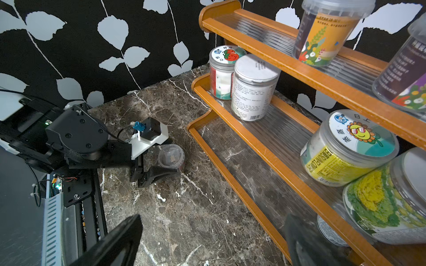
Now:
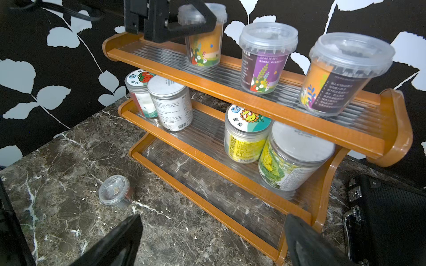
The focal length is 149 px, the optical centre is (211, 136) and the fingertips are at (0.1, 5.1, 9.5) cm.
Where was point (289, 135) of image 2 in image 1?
out of view
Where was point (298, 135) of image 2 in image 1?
out of view
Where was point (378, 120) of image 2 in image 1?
out of view
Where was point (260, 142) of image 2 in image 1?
[363, 170]
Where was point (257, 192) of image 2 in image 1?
[338, 225]
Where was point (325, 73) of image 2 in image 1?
out of view
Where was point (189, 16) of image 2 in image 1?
out of view
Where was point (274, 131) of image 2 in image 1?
[406, 166]
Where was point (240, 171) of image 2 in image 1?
[317, 191]
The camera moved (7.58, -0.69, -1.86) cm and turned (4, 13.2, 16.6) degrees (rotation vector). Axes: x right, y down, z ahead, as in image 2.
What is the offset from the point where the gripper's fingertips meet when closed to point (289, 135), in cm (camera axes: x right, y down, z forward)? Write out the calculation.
Match in image 1: out of view, so can't triangulate
Depth by eye ≈ 21.5 cm
Right of the camera = (x - centre x) * depth / focal length = (289 - 211) * 21.5 / 149 = 11.3 cm
Down from the camera = (y - centre y) * depth / focal length = (135 - 136) * 21.5 / 149 = -0.1 cm
Offset = (right, down, depth) - fingertips = (11.3, -0.1, 21.5) - (0.1, 5.1, 9.5) = (11.2, -5.2, 12.0) cm
Would the fingertips close on that exact spot? no
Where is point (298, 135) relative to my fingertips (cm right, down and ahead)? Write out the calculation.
Match in image 1: out of view, so can't triangulate
Depth by eye ≈ 21.5 cm
Right of the camera = (x - centre x) * depth / focal length = (298 - 211) * 21.5 / 149 = 12.6 cm
Down from the camera = (y - centre y) * depth / focal length = (135 - 136) * 21.5 / 149 = -0.1 cm
Offset = (right, down, depth) - fingertips = (12.6, -0.1, 21.5) - (0.1, 5.1, 9.5) = (12.5, -5.2, 12.0) cm
Would the fingertips close on that exact spot? no
